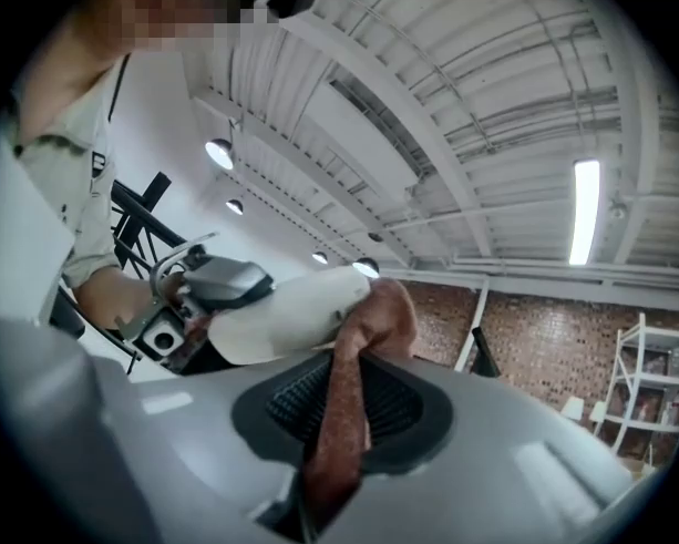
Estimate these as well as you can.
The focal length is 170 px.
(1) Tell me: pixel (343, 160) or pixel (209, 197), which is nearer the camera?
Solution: pixel (343, 160)
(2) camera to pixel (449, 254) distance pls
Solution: around 2.58 metres
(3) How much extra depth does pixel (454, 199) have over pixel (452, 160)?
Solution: around 0.56 metres
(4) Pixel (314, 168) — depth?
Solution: around 2.59 metres
